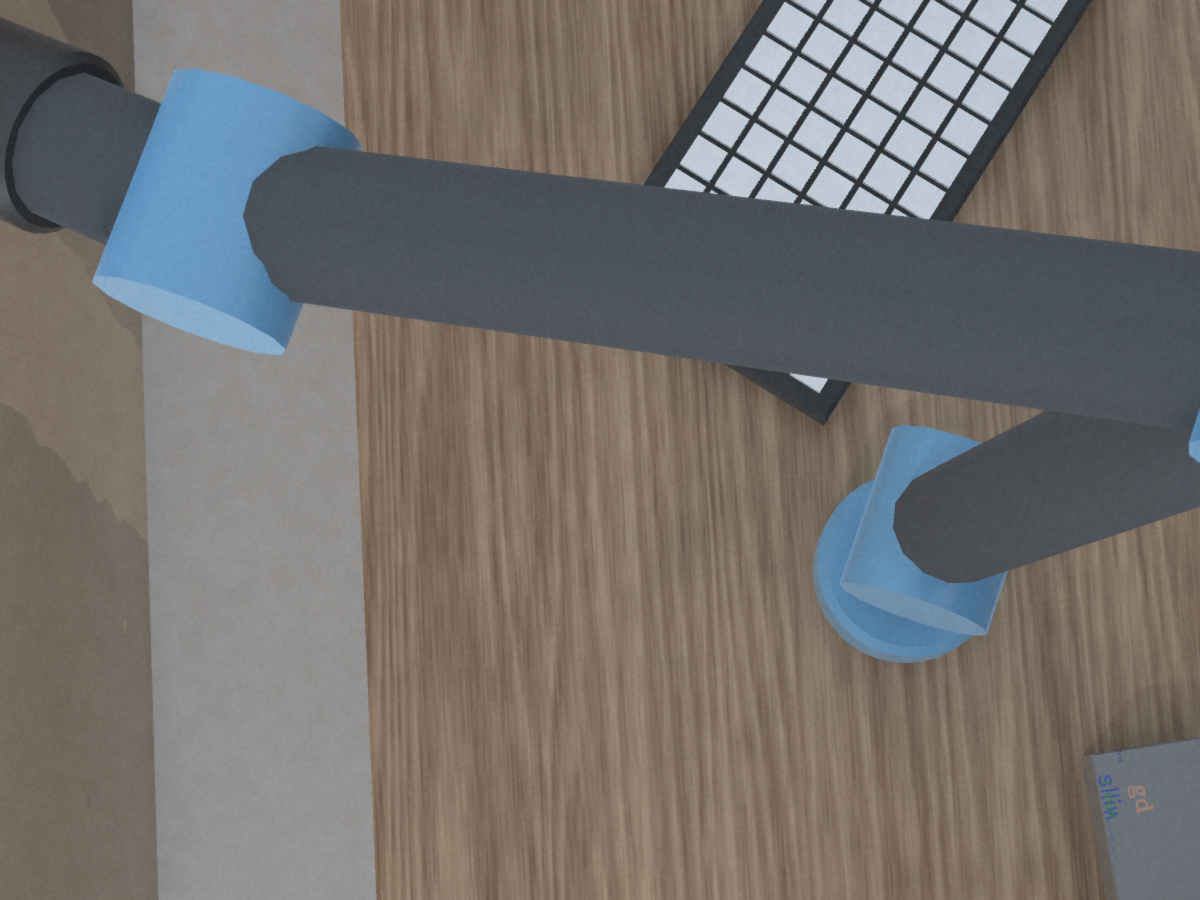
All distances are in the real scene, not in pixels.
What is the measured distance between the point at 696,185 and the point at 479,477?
0.168m

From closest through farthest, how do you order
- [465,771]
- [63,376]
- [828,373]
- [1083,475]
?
1. [828,373]
2. [1083,475]
3. [465,771]
4. [63,376]

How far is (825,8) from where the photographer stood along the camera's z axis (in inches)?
55.24

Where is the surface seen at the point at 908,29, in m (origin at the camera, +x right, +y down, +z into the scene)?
(0.144, -0.196, 1.402)

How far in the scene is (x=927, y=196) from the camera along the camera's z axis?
54.54 inches

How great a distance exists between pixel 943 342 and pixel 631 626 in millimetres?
570

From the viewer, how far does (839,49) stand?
1397 mm

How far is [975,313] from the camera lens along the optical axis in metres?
0.808

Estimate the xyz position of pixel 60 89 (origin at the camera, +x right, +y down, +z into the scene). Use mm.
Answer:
(-170, -114, 948)

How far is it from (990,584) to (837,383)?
18.5 centimetres

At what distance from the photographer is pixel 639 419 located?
138.4cm

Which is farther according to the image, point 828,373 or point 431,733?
point 431,733

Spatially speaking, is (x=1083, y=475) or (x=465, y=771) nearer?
(x=1083, y=475)

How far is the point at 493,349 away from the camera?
1389 millimetres

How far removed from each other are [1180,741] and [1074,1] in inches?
13.73

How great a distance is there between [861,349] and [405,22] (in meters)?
0.634

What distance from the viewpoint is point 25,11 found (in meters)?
1.798

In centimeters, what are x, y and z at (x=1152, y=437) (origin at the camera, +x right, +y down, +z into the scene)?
(16.2, -0.4, 88.2)

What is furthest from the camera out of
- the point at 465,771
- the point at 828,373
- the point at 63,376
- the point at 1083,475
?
the point at 63,376

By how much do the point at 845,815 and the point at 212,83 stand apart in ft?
1.874

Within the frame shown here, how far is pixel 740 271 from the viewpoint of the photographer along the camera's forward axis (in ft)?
2.745

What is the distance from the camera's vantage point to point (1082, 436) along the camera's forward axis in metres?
0.948

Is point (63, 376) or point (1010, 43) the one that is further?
point (63, 376)
